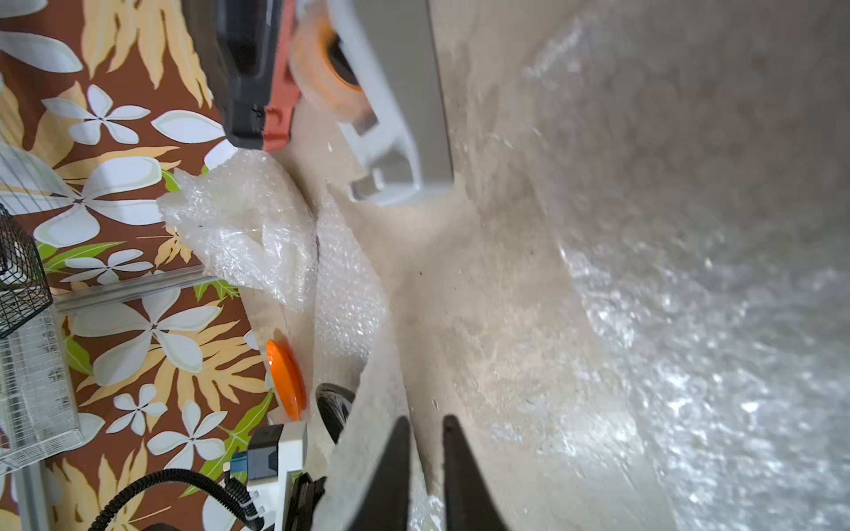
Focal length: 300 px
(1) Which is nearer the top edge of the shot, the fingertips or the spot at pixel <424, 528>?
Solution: The fingertips are nearer the top of the shot than the spot at pixel <424, 528>.
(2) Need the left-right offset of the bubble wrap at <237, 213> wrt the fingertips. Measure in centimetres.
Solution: The off-center distance of the bubble wrap at <237, 213> from the gripper centerline is 19 cm to the left.
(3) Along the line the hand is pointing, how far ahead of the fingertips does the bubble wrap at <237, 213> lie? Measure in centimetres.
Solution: To be level with the bubble wrap at <237, 213>, the gripper must still advance 24 cm.
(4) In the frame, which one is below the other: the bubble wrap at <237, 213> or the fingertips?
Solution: In the frame, the fingertips are below the bubble wrap at <237, 213>.
